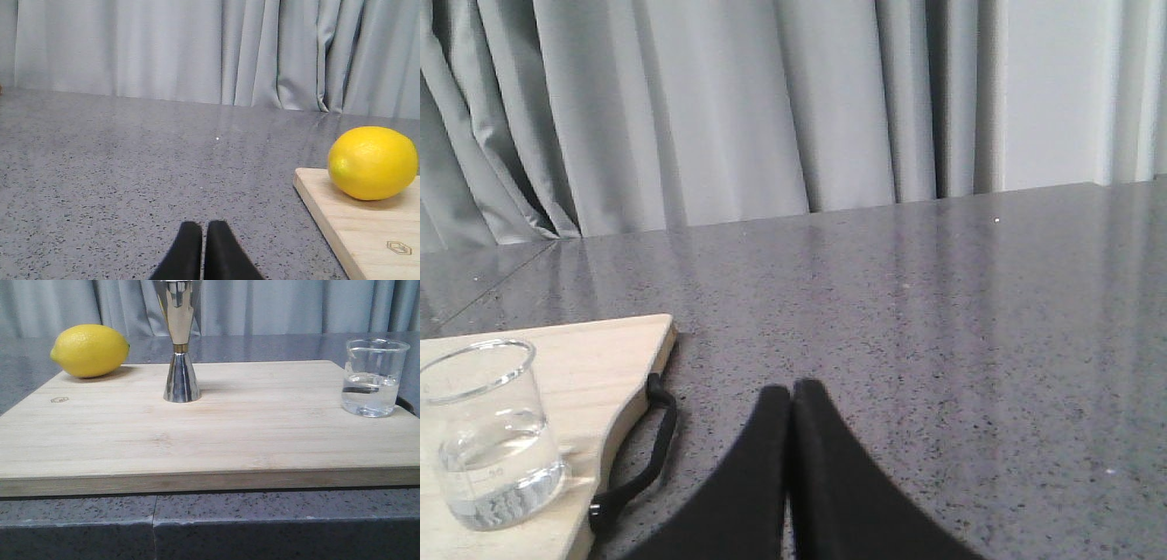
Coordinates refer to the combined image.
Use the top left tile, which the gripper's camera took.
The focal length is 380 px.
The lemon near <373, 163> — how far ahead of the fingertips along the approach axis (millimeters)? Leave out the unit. 187
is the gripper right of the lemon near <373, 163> Nope.
